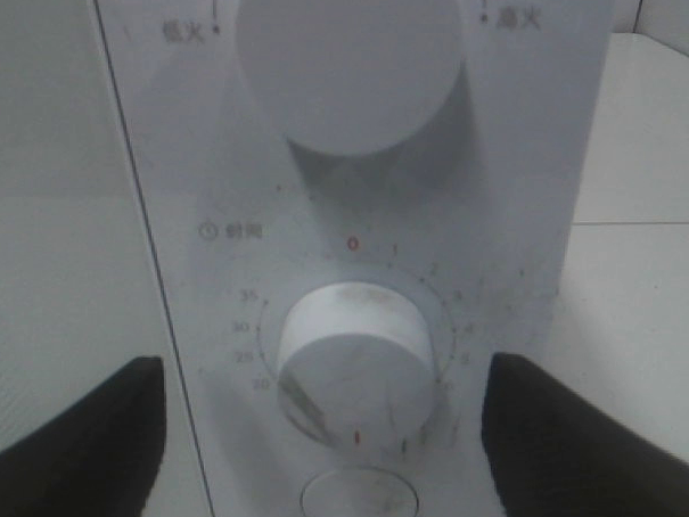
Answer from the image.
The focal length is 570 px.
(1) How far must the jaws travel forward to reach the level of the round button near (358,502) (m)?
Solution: To be level with the round button near (358,502), the gripper must still advance 0.032 metres.
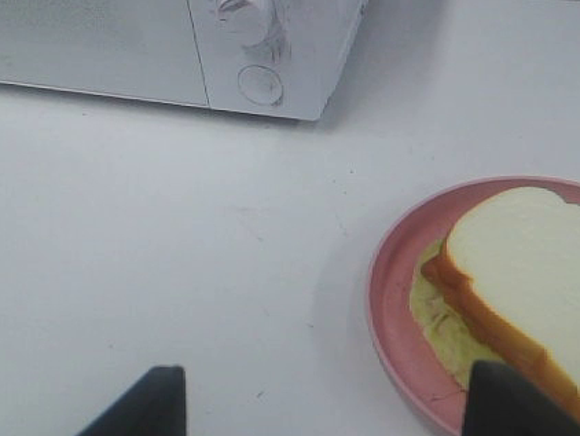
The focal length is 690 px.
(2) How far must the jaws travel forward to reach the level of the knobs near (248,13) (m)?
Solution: To be level with the knobs near (248,13), the gripper must still advance 0.384 metres.
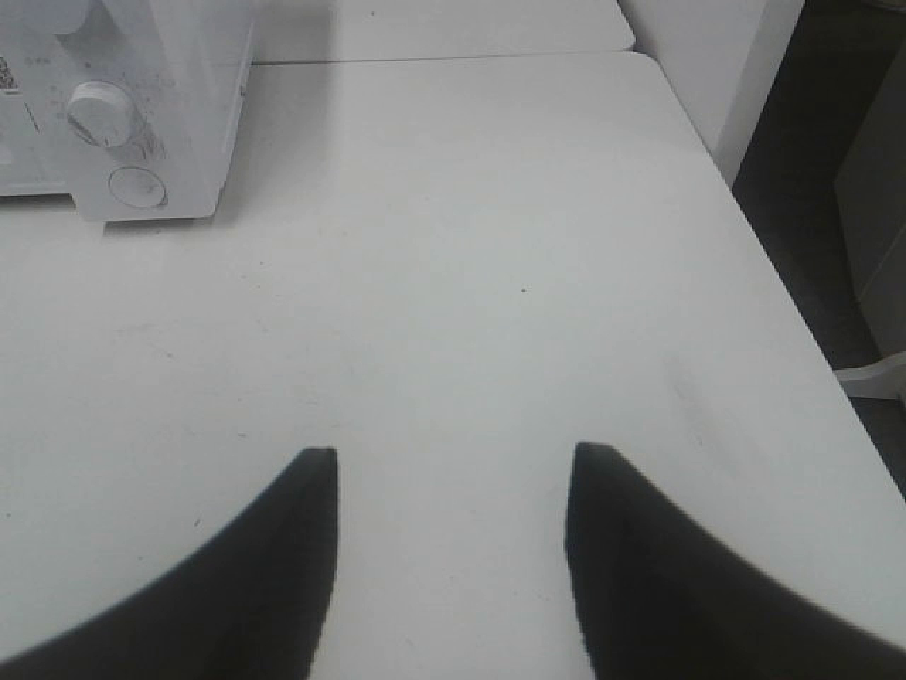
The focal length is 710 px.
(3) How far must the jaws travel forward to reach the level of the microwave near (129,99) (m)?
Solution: To be level with the microwave near (129,99), the gripper must still advance 0.357 metres.
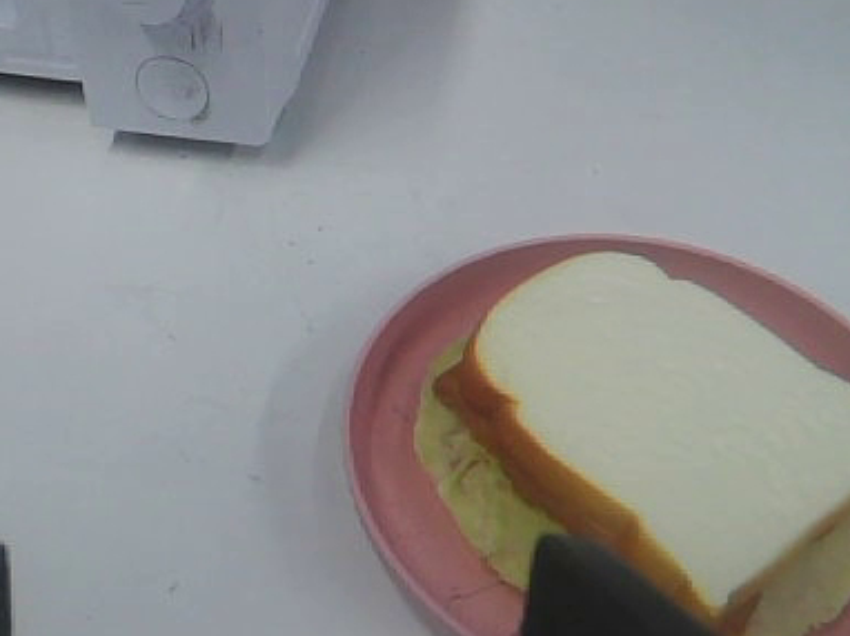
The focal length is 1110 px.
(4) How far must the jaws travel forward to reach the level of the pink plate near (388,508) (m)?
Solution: To be level with the pink plate near (388,508), the gripper must still advance 0.256 metres.
